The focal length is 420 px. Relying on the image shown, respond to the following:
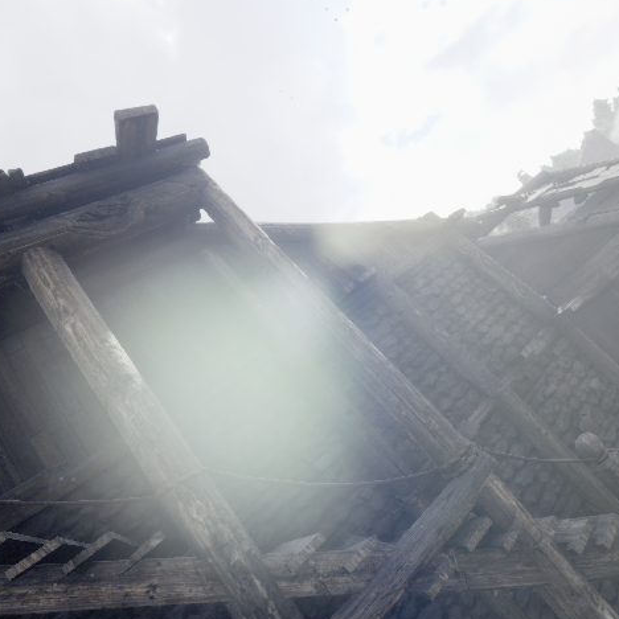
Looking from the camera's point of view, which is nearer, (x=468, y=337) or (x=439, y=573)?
(x=439, y=573)

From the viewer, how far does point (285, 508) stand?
6099 mm

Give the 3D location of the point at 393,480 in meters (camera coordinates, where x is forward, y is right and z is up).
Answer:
(4.47, 0.86, -1.71)

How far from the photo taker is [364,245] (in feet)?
29.0

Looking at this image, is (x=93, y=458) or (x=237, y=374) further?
(x=237, y=374)

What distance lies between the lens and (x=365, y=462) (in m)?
6.60

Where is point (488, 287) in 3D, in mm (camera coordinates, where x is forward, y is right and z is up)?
(8882, 3817, 497)

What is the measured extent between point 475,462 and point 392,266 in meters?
4.68

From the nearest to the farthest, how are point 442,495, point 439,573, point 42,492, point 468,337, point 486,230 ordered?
point 439,573
point 442,495
point 42,492
point 468,337
point 486,230

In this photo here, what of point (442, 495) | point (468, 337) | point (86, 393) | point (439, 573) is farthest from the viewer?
point (468, 337)

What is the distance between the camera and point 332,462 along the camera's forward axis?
256 inches

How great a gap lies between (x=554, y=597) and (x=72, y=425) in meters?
5.95

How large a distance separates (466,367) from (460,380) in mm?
251

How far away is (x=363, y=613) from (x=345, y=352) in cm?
235

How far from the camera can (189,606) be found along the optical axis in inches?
213

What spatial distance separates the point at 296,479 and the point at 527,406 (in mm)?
4137

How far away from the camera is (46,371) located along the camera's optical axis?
20.8 ft

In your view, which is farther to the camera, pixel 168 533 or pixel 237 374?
pixel 237 374

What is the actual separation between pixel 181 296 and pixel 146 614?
423 centimetres

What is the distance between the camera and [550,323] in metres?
8.53

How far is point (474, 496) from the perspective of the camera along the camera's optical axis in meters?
4.37

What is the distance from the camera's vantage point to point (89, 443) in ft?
19.8

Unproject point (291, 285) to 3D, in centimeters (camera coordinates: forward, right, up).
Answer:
(527, -22, 33)
